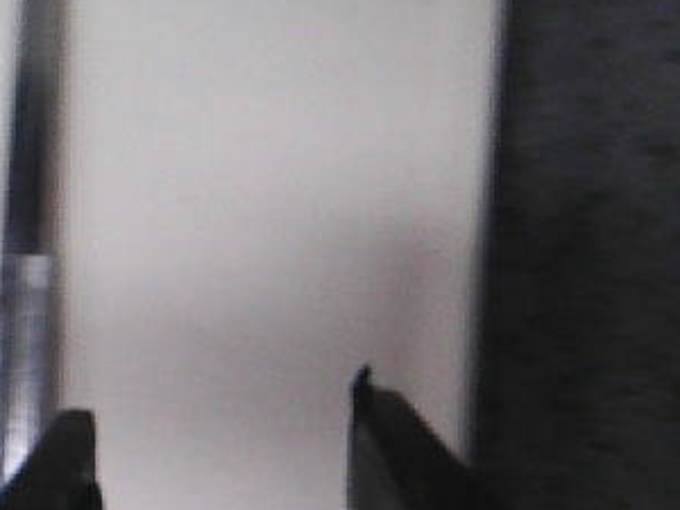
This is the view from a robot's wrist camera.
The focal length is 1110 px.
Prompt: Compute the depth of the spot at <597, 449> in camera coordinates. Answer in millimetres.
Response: 192mm

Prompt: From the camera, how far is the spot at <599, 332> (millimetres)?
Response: 192mm

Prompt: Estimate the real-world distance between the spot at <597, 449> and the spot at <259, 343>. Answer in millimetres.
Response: 58mm

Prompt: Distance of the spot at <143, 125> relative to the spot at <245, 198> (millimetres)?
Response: 23mm

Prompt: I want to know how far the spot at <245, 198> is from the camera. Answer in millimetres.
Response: 194mm

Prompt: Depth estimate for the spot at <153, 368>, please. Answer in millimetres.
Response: 195mm

